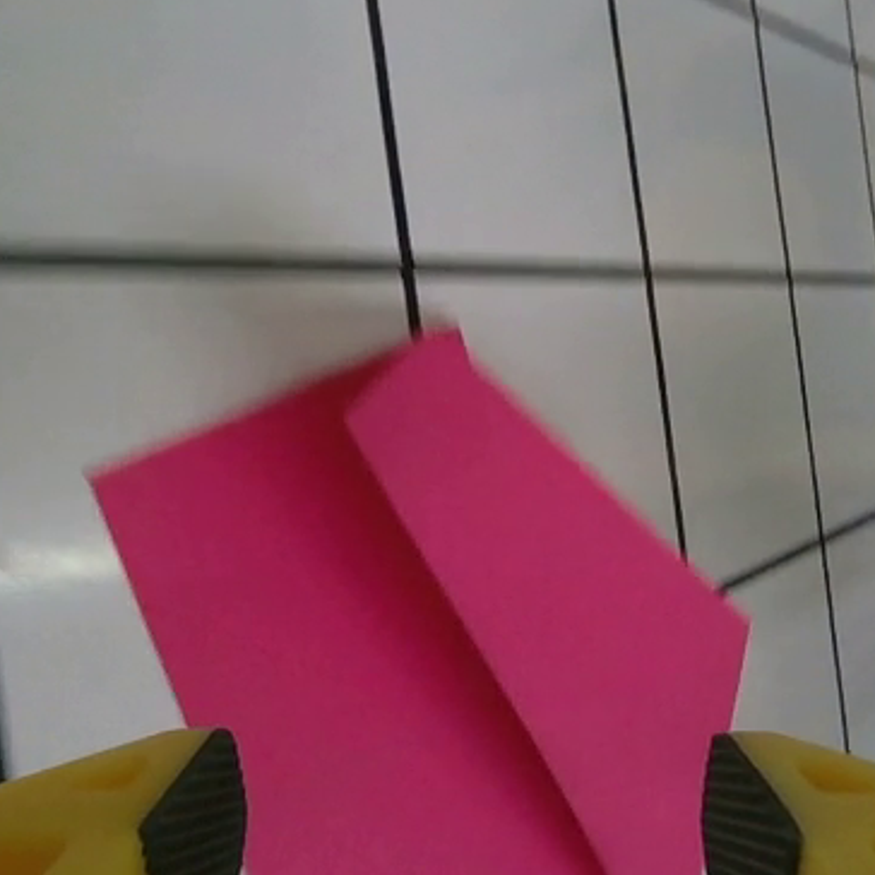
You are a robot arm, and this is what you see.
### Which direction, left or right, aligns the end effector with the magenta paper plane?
left

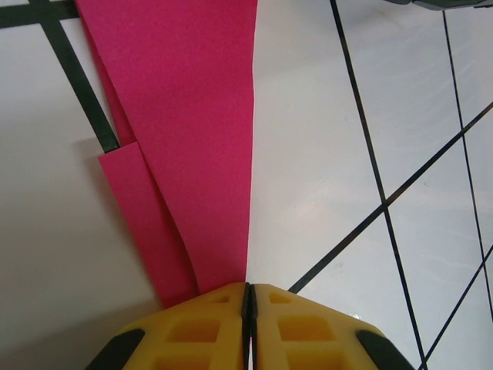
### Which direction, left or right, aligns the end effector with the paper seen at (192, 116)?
left

